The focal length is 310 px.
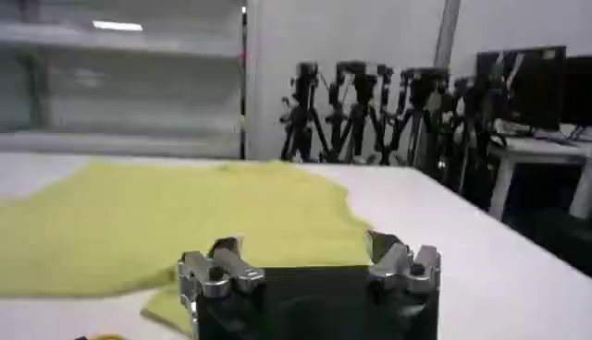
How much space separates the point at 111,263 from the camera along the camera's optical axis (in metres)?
0.29

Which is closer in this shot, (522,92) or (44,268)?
(44,268)

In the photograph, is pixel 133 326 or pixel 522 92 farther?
pixel 522 92

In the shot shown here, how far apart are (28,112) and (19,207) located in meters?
1.24

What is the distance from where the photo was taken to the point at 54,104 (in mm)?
1342

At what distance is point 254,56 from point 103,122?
2.575 ft

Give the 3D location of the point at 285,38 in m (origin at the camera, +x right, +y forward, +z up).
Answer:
(-0.075, 1.600, 0.721)

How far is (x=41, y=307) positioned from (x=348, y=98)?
1.30 meters

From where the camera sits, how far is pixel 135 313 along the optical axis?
244 mm

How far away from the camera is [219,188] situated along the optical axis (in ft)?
1.63

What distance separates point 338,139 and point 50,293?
3.914 ft

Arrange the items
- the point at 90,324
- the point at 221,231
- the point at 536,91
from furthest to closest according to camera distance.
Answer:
the point at 536,91 > the point at 221,231 > the point at 90,324

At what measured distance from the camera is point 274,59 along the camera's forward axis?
161.7cm

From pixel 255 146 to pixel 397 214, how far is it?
134.4 centimetres

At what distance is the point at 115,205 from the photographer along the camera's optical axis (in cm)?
41.0

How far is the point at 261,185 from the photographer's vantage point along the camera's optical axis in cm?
52.5

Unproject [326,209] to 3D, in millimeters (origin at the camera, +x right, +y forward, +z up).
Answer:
(39, 456, -49)

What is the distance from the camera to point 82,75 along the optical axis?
1335mm

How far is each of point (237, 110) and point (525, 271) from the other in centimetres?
135.2

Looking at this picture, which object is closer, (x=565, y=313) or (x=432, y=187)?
(x=565, y=313)

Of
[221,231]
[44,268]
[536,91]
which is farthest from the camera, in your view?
[536,91]

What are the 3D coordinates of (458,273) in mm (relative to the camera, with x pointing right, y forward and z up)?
(171, 327, -105)

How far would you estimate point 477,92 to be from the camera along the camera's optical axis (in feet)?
4.40
